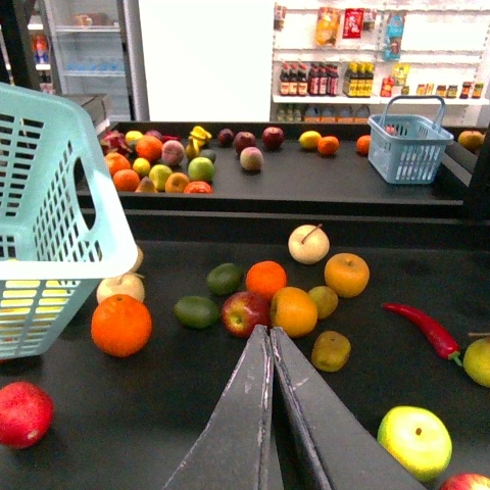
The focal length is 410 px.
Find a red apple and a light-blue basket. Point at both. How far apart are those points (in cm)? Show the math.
Red apple: at (246, 313), depth ≈ 67.7 cm
Light-blue basket: at (6, 204), depth ≈ 54.6 cm
Offset in the image plane ≈ 36.9 cm
Depth offset = 67.7 - 54.6 = 13.1 cm
Total distance = sqrt(offset in the image plane^2 + depth offset^2) = sqrt(36.9^2 + 13.1^2) = 39.2 cm
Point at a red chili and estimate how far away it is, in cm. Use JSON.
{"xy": [426, 328], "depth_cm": 71.1}
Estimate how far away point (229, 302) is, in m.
0.699
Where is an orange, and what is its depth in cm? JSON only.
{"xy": [121, 326], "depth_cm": 63.3}
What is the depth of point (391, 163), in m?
1.330
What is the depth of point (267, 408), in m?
0.075
